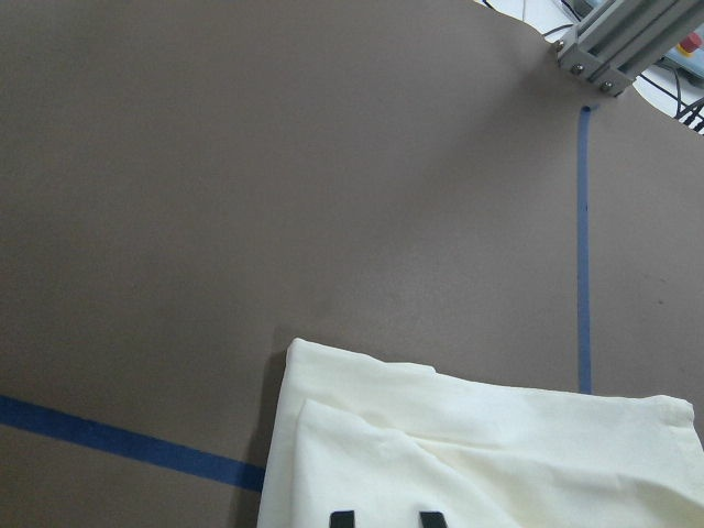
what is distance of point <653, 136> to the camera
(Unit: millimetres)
Its depth is about 464 millimeters.
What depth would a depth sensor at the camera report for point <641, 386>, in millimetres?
Around 334 millimeters.
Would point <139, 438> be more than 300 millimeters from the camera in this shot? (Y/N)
N
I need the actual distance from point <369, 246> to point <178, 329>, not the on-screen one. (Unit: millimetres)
~114 millimeters
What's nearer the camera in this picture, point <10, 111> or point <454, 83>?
The closer one is point <10, 111>.
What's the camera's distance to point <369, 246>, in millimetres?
It's 294 millimeters away.
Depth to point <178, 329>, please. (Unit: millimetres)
Its depth is about 235 millimeters.
